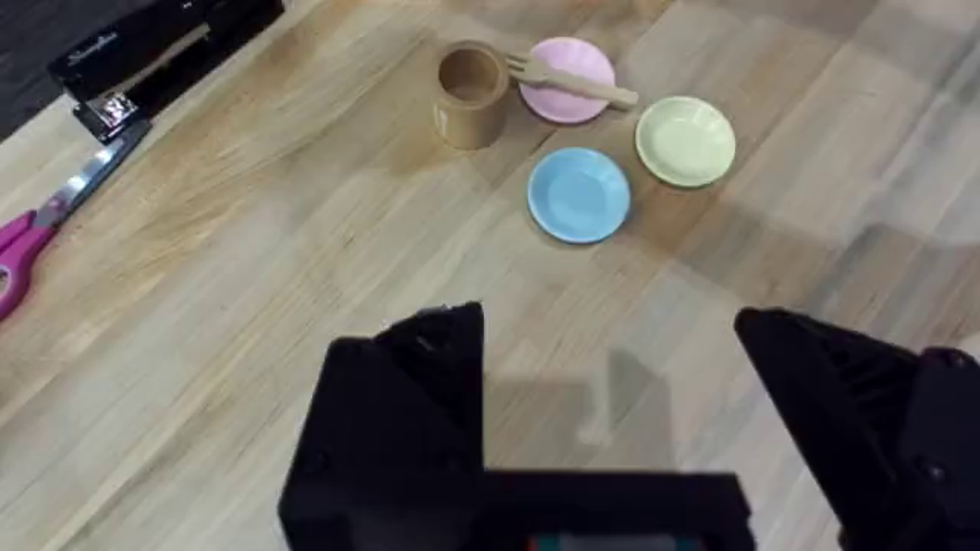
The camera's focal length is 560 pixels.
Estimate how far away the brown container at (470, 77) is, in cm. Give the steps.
Real size ≈ 7.7 cm
Edge pixels: (471, 42), (471, 149)
Apparent size = 149 - 42 = 107 px
Distance = focal length * real size / apparent size = 560 * 7.7 / 107 = 40.3 cm
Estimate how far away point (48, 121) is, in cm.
43.9
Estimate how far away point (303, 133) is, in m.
0.446
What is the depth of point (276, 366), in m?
0.396
